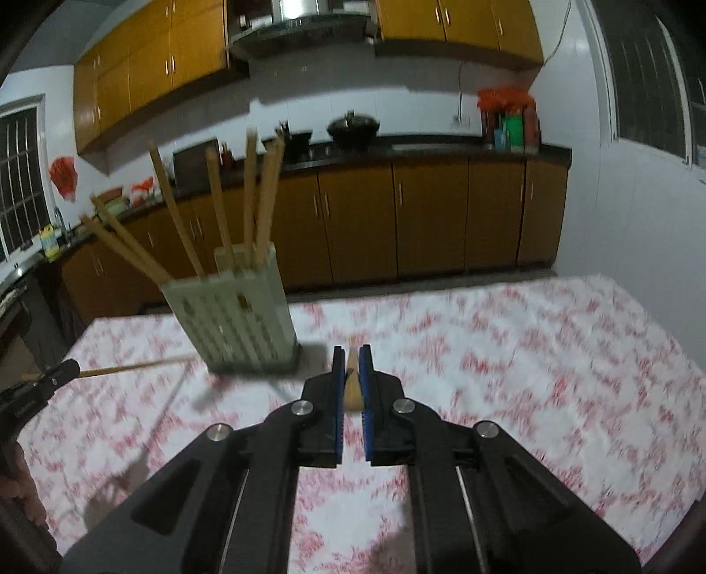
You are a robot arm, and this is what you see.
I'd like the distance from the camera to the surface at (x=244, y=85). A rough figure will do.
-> 5 ft.
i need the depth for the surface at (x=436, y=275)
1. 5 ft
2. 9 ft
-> 1.
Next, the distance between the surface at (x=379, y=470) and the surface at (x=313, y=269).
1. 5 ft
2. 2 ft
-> 1.
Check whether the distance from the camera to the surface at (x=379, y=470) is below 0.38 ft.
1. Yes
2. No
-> 2.
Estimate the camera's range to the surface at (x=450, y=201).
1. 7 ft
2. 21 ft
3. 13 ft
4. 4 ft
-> 4.
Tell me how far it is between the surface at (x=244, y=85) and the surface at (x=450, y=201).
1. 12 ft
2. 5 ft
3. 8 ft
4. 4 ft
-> 2.
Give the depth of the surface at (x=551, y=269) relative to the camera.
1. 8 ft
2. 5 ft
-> 2.
